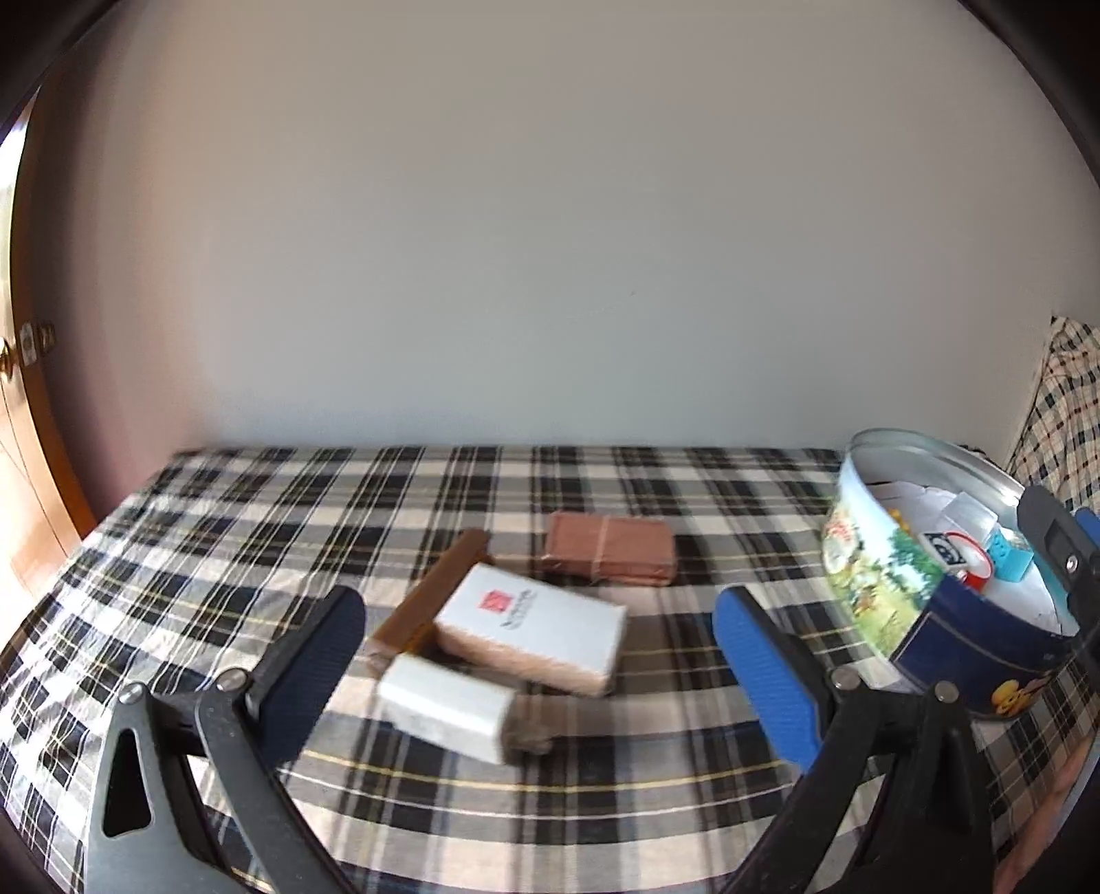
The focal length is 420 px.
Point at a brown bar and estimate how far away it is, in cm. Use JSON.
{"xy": [430, 595], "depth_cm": 18.2}
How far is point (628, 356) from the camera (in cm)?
35.2
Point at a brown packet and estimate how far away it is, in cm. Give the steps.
Location: (609, 558)
Edges: (544, 544), (677, 555)
Span in pixels = √((677 - 544)² + (555 - 544)²) = 133 px
Real span ≈ 7.4 cm
Distance from the camera = focal length × real span / span in pixels = 420 × 7.4 / 133 = 23.4 cm
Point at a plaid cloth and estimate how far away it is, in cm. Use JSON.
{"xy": [619, 798], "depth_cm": 12.0}
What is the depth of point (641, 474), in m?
0.332
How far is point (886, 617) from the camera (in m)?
0.155
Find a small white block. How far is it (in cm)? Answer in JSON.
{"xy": [447, 705], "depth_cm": 12.3}
